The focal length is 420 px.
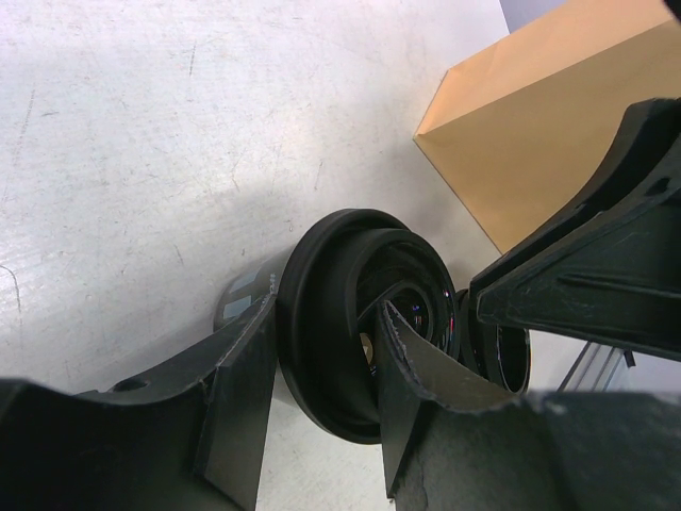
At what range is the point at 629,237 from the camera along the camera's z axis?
0.157m

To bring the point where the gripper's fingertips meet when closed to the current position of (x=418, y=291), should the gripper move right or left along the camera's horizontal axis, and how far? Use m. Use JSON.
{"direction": "right", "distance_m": 0.036}

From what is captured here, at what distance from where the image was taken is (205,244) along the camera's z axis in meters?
0.220

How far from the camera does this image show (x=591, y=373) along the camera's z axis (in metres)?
0.515

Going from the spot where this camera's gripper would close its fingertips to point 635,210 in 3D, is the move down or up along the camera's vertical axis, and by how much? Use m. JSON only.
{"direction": "up", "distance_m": 0.035}

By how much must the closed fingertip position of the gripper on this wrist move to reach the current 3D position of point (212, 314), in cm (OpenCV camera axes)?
(-6.0, 1.1, 6.8)

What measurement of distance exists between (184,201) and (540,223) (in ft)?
0.973

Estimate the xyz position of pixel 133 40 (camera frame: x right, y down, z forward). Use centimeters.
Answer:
(-10.3, -11.1, 20.9)

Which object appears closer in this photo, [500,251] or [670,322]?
[670,322]

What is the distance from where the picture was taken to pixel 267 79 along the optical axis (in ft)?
0.849

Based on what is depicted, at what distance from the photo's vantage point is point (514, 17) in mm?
500

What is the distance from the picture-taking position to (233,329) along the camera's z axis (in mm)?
110

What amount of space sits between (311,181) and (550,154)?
0.583ft

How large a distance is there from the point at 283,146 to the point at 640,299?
20.0 centimetres

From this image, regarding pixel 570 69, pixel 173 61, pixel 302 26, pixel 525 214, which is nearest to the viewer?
pixel 173 61

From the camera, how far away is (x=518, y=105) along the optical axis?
0.282 metres

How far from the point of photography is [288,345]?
13.3 centimetres

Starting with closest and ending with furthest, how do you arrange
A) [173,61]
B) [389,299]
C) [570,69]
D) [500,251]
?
[389,299]
[173,61]
[570,69]
[500,251]

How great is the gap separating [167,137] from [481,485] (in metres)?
0.217

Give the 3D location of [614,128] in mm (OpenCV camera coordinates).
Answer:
(180, -86, 269)

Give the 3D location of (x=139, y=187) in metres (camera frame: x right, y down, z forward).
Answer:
(-0.096, -0.035, 0.202)

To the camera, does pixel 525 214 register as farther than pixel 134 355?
Yes

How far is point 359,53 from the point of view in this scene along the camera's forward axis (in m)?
0.315

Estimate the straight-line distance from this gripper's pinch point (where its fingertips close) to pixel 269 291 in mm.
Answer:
21

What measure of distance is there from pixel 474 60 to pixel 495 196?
122 millimetres

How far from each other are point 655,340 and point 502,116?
18.8cm

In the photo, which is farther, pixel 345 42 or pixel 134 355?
pixel 345 42
